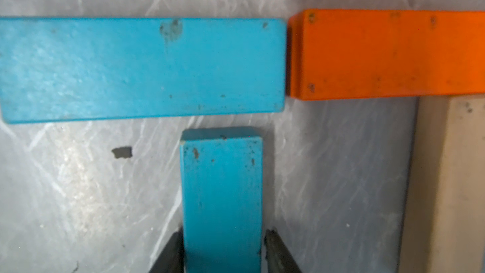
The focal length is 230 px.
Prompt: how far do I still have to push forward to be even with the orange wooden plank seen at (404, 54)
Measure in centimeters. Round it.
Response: 2 centimeters.

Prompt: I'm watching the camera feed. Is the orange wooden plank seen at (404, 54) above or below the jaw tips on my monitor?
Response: Above.

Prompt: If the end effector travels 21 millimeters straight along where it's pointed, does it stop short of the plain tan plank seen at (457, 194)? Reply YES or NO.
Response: NO.

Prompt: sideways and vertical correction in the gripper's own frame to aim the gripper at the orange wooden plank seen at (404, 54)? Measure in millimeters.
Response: Right: 64 millimeters and up: 70 millimeters.

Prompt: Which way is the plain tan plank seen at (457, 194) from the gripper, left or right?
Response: Right.

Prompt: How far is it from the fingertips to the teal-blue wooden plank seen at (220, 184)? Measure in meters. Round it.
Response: 0.03 meters.

